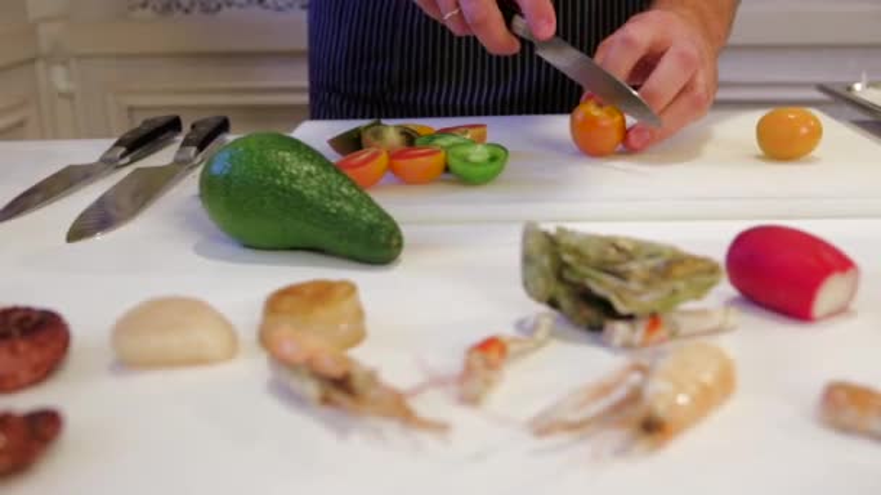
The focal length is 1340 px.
Guess how far the red radish near column 791, row 272 is from the lens. Tell me briefly.
Answer:
Roughly 646 millimetres.
Looking at this photo, what's the depth of the knife near column 148, row 183? Tell me briefly.
Answer:
It's 872 millimetres away.
Estimate depth: the avocado near column 294, row 201. Tell me briefly.
Answer:
About 737 millimetres from the camera.
